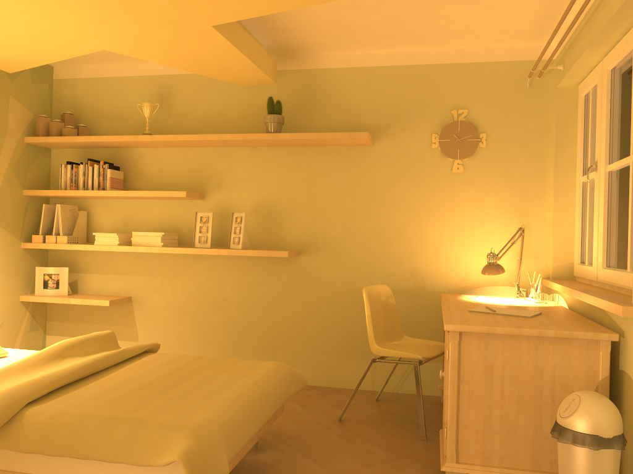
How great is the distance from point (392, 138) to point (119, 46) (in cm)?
186

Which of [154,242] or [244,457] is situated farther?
[154,242]

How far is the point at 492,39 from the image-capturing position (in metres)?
3.59

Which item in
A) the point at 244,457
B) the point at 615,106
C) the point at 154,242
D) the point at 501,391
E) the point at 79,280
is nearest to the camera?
the point at 501,391

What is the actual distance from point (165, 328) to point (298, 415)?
4.74 ft

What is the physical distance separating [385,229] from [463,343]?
5.30 feet

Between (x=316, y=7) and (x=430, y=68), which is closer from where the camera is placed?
(x=316, y=7)

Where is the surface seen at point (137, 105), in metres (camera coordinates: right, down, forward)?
(-1.34, -0.99, 4.12)

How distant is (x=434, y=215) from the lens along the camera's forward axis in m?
3.79

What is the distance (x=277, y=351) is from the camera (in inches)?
158

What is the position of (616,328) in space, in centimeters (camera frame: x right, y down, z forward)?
(126, 38, 230)

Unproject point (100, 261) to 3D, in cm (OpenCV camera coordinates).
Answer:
(-171, 20, 433)

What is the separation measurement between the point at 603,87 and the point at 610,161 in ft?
1.37

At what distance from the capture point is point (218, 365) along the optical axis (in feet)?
8.94

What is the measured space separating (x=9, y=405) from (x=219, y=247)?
2.29 m

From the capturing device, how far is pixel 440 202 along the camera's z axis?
379 cm

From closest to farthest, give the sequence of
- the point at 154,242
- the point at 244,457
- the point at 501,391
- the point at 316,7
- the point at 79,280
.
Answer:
the point at 501,391, the point at 244,457, the point at 316,7, the point at 154,242, the point at 79,280

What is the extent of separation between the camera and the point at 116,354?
2.65 metres

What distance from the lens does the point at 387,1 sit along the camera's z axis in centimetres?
306

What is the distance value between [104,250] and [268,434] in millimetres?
1909

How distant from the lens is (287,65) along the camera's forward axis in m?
4.02

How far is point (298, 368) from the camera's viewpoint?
3987 mm

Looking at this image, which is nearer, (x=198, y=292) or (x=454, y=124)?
(x=454, y=124)
